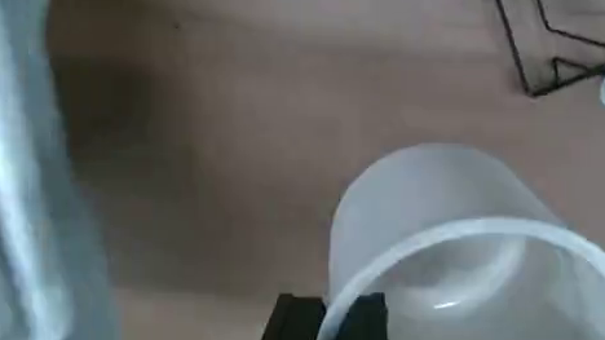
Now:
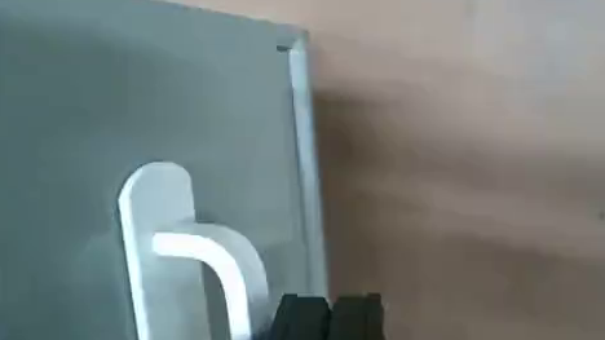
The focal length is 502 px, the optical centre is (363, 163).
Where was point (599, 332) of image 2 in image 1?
[189, 131]
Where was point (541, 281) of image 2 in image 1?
[138, 89]
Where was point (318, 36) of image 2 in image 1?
out of view
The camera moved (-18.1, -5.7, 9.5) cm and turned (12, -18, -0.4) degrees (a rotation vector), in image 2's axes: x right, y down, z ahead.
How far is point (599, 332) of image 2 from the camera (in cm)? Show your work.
Same point in image 1: (189, 131)
Lens distortion: small
With the camera's turn undone = (189, 131) rotated by (-12, 18, 0.4) degrees = (353, 236)
Disparity in x = 353 − 599 = -246 px
Pixels from centre = 353 − 363 = -10 px
Depth = (focal length × move right − pixels from centre × move ahead) / disparity = (502 × (-18.1) − (-10) × 9.5) / (-246) = (-9086.2 − (-95)) / (-246) = -8991.2 / (-246) = 36.5 cm
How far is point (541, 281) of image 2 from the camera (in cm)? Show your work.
Same point in image 1: (138, 89)
Lens distortion: small
With the camera's turn undone = (138, 89) rotated by (-12, 18, 0.4) degrees = (311, 196)
Disparity in x = 311 − 541 = -230 px
Pixels from centre = 311 − 363 = -52 px
Depth = (focal length × move right − pixels from centre × move ahead) / disparity = (502 × (-18.1) − (-52) × 9.5) / (-230) = (-9086.2 − (-494)) / (-230) = -8592.2 / (-230) = 37.4 cm
